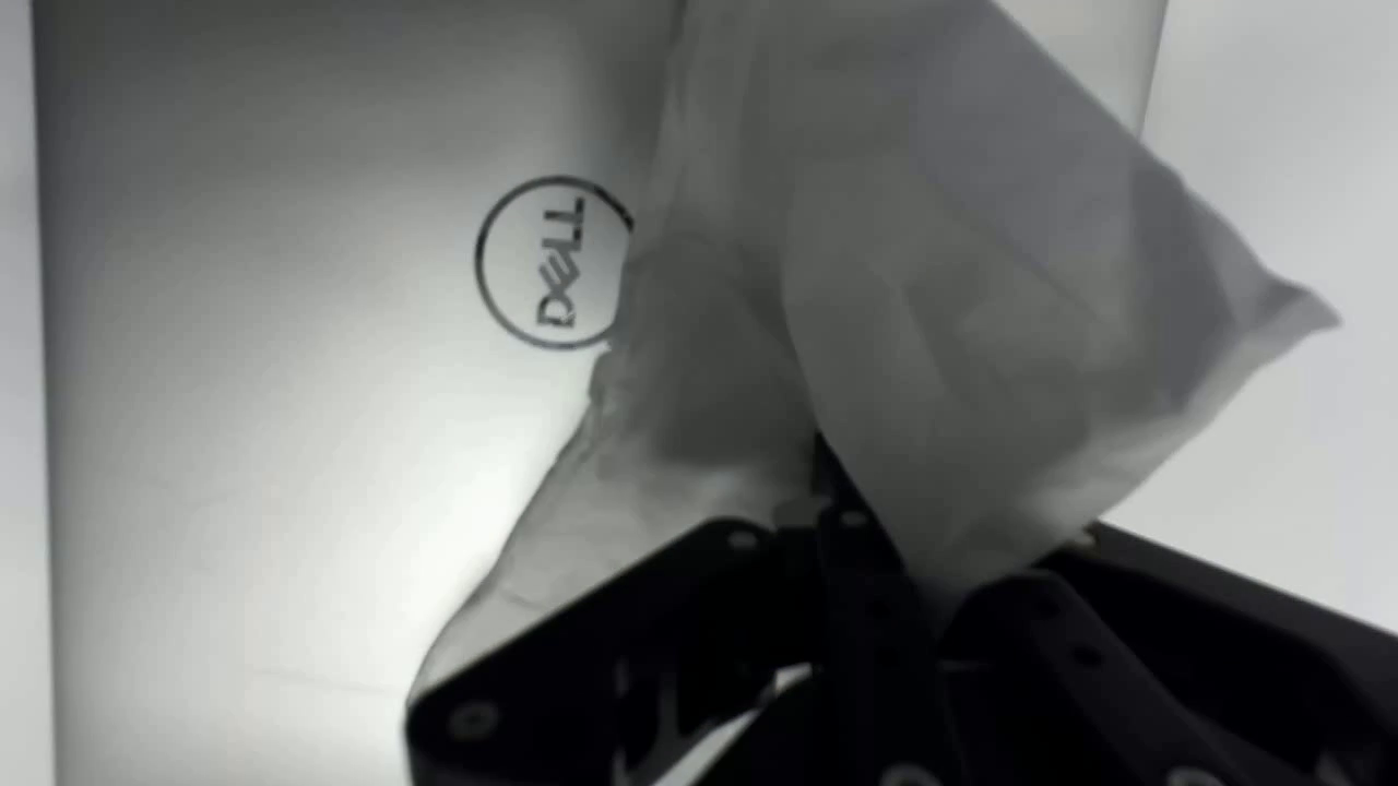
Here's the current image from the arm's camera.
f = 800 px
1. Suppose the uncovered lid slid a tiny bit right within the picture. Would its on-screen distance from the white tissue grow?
No
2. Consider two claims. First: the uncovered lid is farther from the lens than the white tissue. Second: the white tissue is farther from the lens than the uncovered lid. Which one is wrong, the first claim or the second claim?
The second claim
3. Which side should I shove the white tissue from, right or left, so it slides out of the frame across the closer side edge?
Left
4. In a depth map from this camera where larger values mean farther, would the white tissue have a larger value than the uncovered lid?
No
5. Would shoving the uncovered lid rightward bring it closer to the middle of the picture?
Yes
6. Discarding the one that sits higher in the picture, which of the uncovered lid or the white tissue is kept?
The uncovered lid
